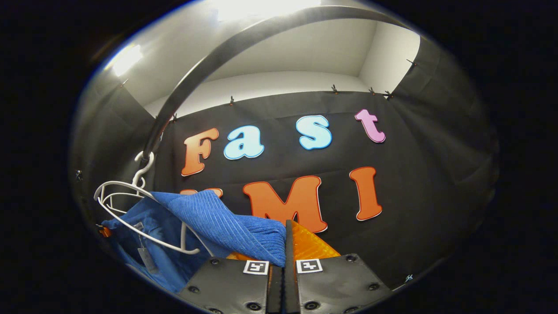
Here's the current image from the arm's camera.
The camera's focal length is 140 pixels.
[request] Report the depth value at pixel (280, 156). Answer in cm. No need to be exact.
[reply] Approximately 74 cm.
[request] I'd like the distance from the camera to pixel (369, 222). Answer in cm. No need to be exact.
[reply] Approximately 52 cm.
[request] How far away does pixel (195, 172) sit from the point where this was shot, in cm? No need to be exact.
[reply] Approximately 75 cm.
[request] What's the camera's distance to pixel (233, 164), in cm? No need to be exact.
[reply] Approximately 75 cm.
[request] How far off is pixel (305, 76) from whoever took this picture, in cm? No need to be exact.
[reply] Approximately 165 cm.
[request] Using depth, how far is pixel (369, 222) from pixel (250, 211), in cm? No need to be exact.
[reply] Approximately 60 cm.
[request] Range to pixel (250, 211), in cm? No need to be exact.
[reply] Approximately 62 cm.
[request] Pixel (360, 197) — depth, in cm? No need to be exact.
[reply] Approximately 59 cm.
